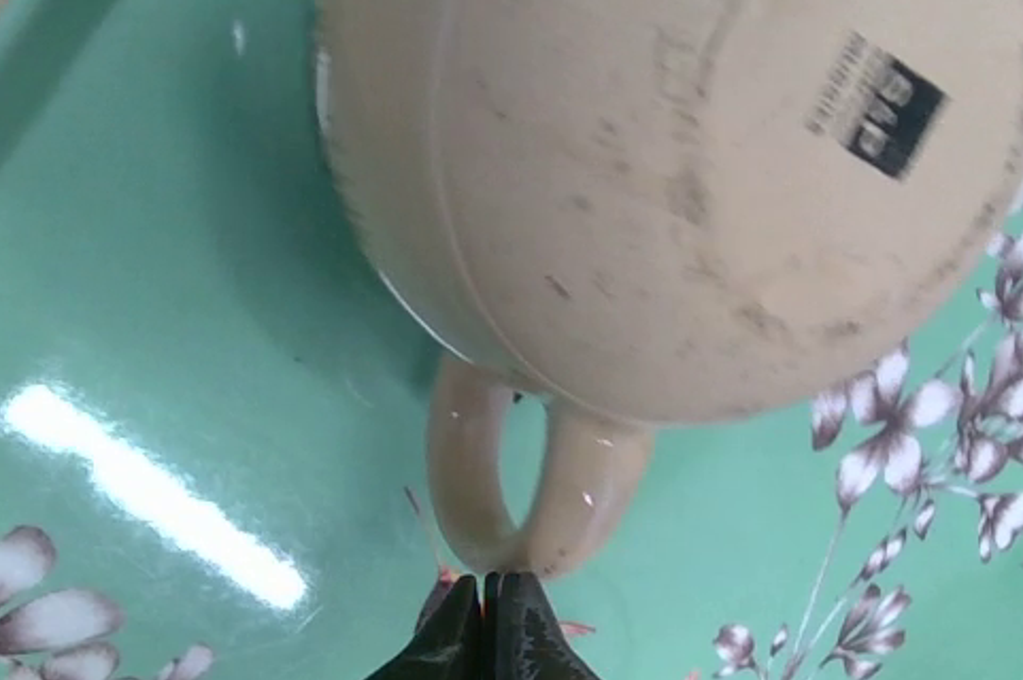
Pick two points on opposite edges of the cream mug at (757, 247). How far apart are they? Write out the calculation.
Physical size ≈ 7.8 cm
Edges: (362, 247), (981, 247)
Size in pixels = 981 - 362 = 619 px
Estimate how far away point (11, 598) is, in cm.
17.5
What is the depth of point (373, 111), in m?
0.10
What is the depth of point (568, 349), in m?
0.11
